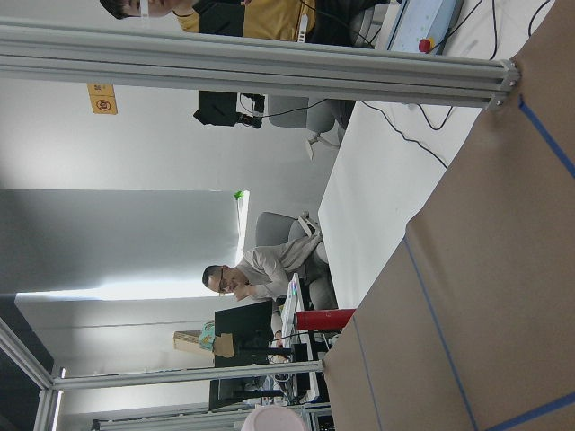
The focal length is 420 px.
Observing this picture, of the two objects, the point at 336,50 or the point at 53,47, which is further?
the point at 336,50

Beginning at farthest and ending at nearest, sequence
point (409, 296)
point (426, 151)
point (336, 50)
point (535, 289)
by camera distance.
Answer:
1. point (426, 151)
2. point (409, 296)
3. point (535, 289)
4. point (336, 50)

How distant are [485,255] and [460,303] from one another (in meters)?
0.11

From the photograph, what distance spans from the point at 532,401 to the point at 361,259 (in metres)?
0.88

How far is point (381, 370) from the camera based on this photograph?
40.79 inches

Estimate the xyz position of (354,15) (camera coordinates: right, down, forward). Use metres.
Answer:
(0.238, -0.718, 1.500)

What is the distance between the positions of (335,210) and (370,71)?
1.18 m

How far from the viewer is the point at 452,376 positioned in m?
0.74

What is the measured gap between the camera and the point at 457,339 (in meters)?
0.73

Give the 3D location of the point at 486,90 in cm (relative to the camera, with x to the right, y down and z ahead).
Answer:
(27.8, -17.4, 58.3)

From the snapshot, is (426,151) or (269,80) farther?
(426,151)

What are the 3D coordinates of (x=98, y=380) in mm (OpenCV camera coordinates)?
(-628, 549, 1369)

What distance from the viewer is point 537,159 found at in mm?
550

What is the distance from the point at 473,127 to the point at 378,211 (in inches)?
24.72

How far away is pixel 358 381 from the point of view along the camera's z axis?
1.19m

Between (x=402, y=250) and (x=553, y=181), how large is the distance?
1.382ft

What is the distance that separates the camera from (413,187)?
1.08 metres

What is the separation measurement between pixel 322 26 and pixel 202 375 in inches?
51.73

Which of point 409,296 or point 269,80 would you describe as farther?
point 409,296

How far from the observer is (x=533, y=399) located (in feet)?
1.84

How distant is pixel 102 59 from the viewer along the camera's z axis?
474 mm

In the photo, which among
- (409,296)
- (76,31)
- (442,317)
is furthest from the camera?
(409,296)

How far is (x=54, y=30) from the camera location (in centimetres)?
44.8
